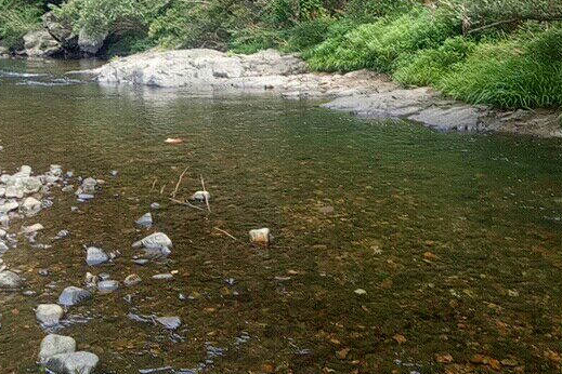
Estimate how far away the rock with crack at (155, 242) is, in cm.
571.9
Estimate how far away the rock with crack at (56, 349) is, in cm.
387.9
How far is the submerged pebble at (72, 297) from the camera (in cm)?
463.3
